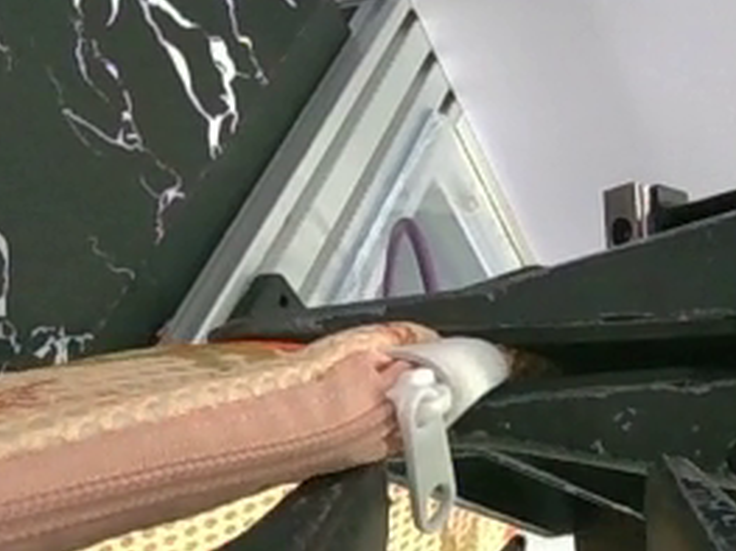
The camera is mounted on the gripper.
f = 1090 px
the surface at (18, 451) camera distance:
0.119 m.
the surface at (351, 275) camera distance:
0.597 m.
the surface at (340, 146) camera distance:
0.598 m.
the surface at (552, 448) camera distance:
0.156 m.
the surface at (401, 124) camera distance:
0.649 m.
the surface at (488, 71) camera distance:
0.682 m.
